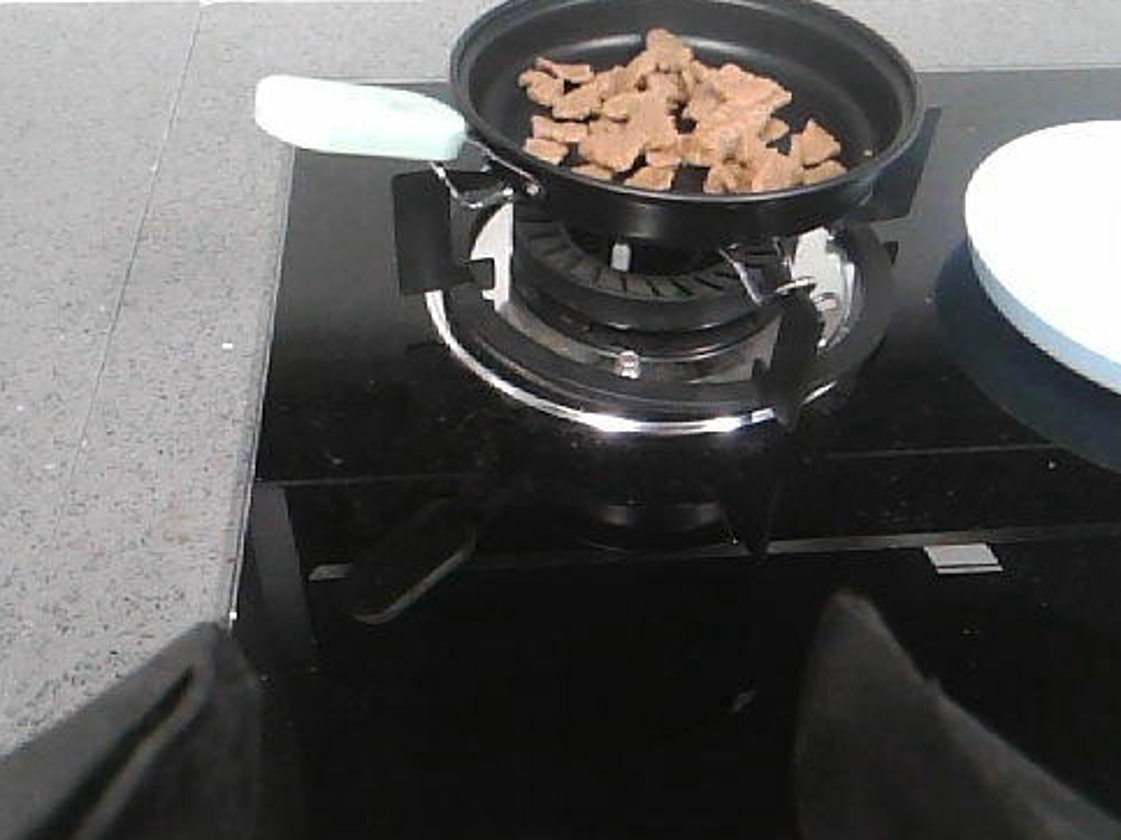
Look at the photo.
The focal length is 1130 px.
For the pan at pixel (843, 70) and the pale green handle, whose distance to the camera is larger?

the pan

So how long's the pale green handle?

I'd guess 6.2 cm.

